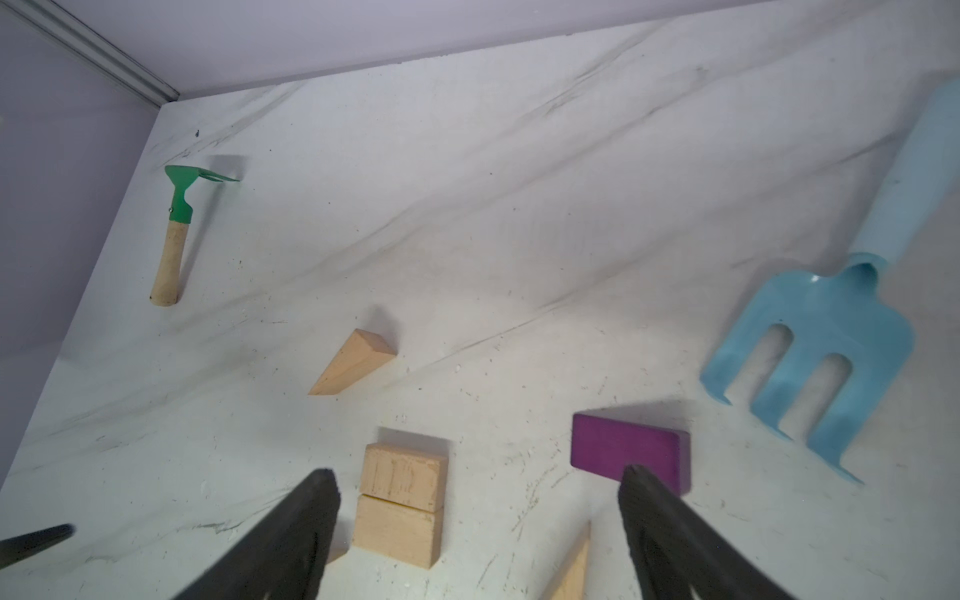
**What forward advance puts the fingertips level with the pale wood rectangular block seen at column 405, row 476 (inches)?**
About 3.6in, forward only.

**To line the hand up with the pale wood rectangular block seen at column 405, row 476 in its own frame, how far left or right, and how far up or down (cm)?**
Go 4.8cm to the left and 11.7cm down.

